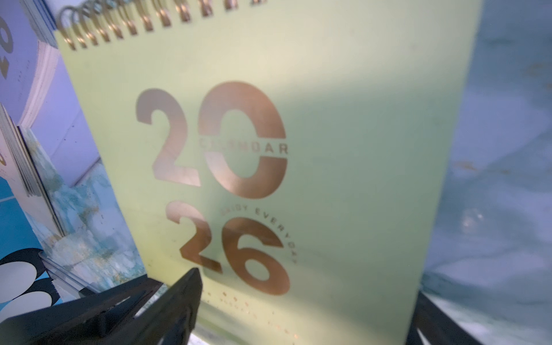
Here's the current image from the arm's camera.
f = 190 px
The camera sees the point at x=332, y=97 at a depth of 5.3 centimeters.
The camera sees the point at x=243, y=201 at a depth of 7.8 centimeters.
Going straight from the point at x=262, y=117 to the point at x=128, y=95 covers 6.1 centimeters.
